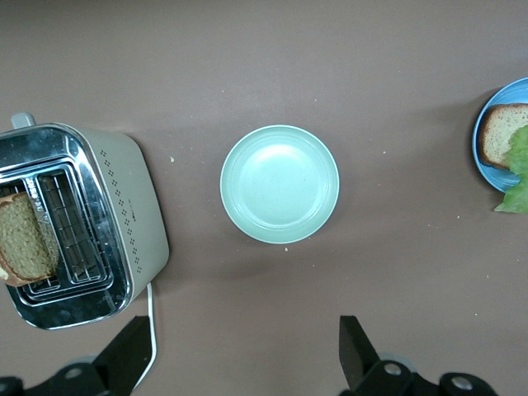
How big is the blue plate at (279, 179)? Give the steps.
Actual size ~ 19.7 cm
Opposite edges: (220, 184), (338, 184)
Size in the image = 338 - 220 = 118 px
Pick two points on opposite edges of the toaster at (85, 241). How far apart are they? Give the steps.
Actual size ~ 23.5 cm
Opposite edges: (77, 129), (91, 321)
Size in the image = sqrt((91 - 77)**2 + (321 - 129)**2) = 193 px
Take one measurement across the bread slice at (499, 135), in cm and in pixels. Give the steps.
Actual size ~ 10.0 cm
Opposite edges: (490, 164), (510, 104)
Size in the image = sqrt((510 - 490)**2 + (164 - 104)**2) = 63 px
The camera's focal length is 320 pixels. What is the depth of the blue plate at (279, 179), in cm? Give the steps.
Depth = focal length * actual size / size in the image = 320 * 19.7 / 118 = 53.4 cm
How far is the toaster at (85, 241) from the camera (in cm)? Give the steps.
Depth = focal length * actual size / size in the image = 320 * 23.5 / 193 = 39.0 cm
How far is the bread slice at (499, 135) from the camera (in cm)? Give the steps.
Depth = focal length * actual size / size in the image = 320 * 10.0 / 63 = 50.8 cm
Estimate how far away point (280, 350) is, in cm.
59.8
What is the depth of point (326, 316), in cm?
59.0
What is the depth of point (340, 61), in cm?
52.7
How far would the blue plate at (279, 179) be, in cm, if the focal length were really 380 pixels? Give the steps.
Depth = focal length * actual size / size in the image = 380 * 19.7 / 118 = 63.4 cm
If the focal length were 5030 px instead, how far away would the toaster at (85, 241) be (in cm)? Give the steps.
Depth = focal length * actual size / size in the image = 5030 * 23.5 / 193 = 612.5 cm
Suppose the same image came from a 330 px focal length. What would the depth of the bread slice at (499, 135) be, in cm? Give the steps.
Depth = focal length * actual size / size in the image = 330 * 10.0 / 63 = 52.4 cm
